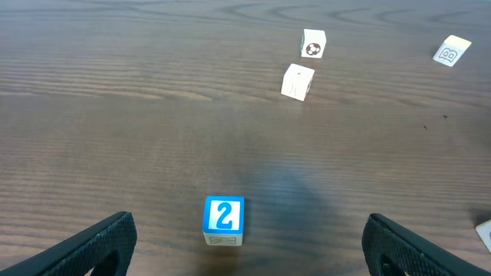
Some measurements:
Operator: Which direction on screen, down or up, brings the block at 224,206 to the cube at 312,45?
Robot: Up.
Operator: I'm trying to figure out the layout here. Is the cube at 312,45 on the left or the right of the block at 224,206 in the photo?
Robot: Right.
Operator: Is the block at 224,206 supposed to come closer to the camera or go farther from the camera to get to the cube at 312,45?
Robot: Farther.
